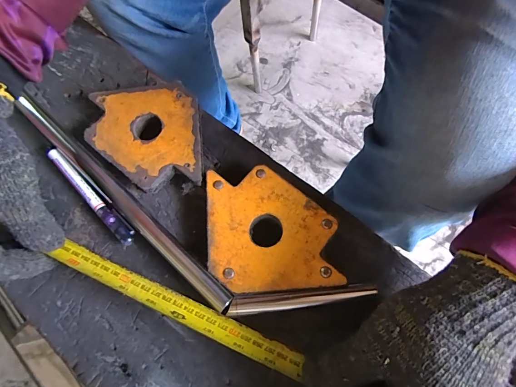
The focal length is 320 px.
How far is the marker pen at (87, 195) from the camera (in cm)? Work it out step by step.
Edges: (48, 151), (132, 242)
Actual size parallel to the image plane ≈ 11.6 cm
Size in pixels = √((132 − 48)² + (242 − 151)²) = 124 px
Depth = focal length × actual size / size in pixels = 320 × 11.6 / 124 = 29.9 cm
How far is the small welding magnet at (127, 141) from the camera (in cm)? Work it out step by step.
Edges: (84, 136), (201, 136)
Actual size parallel to the image plane ≈ 11.4 cm
Size in pixels = 201 − 84 = 117 px
Depth = focal length × actual size / size in pixels = 320 × 11.4 / 117 = 31.2 cm
